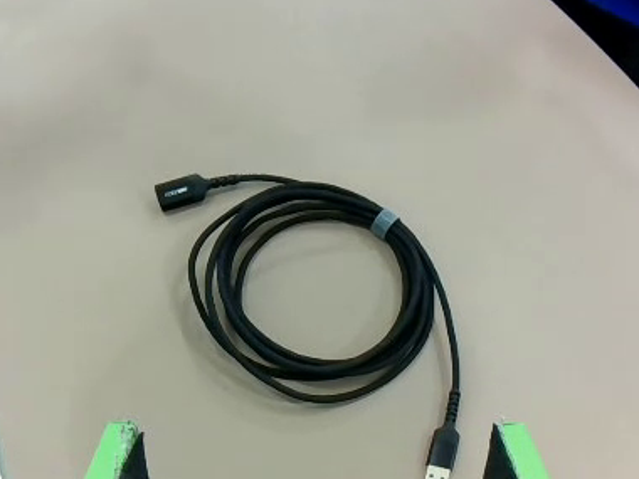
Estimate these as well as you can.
Operator: From this vantage point, how far off is the surface at 49,125 (inches)? Just the number.
Robot: 16.8
Operator: Compare the depth of the surface at 167,330 and the surface at 580,152; which is closer to the camera?
Robot: surface at 167,330
Operator: What depth does the camera see the surface at 226,384 at (inches)? Just the number.
Robot: 13.0
Operator: What depth does the camera see the surface at 150,96 at (inches)? Just the number.
Robot: 17.8
Operator: Find the difference in distance from the camera, the surface at 634,103 versus the surface at 508,256. Report lengths in inches. Just the number.
Robot: 4.9
